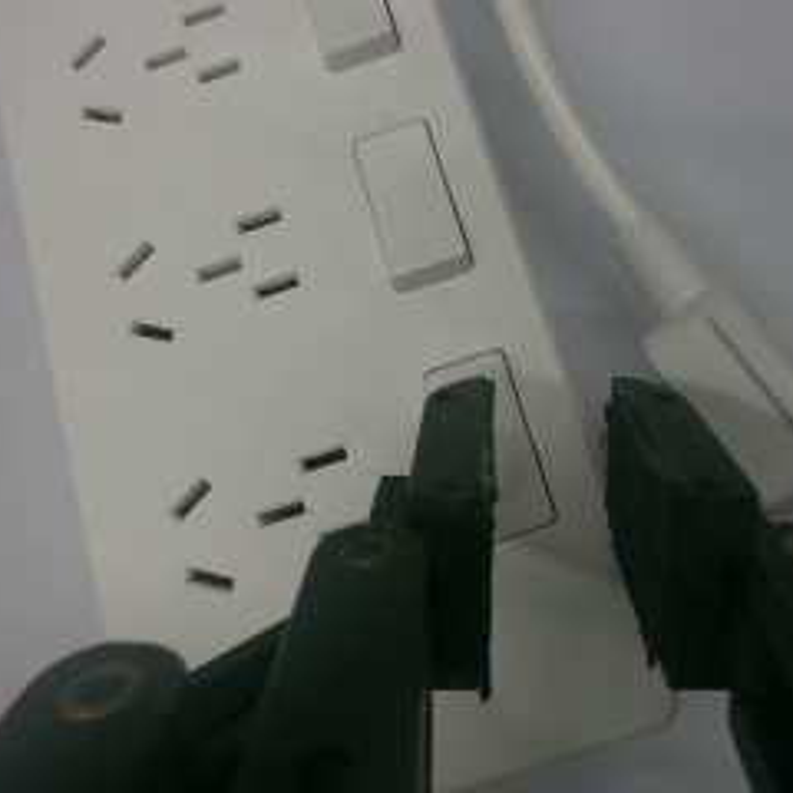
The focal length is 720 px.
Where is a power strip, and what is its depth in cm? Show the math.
Location: (282, 272)
Endpoints: (69, 441), (533, 298)
Size in pixels = √((533 - 69)² + (441 - 298)²) = 486 px
Physical size ≈ 8.3 cm
Depth = focal length · physical size / size in pixels = 720 · 8.3 / 486 = 12.3 cm
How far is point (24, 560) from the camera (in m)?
0.14
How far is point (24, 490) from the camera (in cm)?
14.8
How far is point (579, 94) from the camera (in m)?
0.15
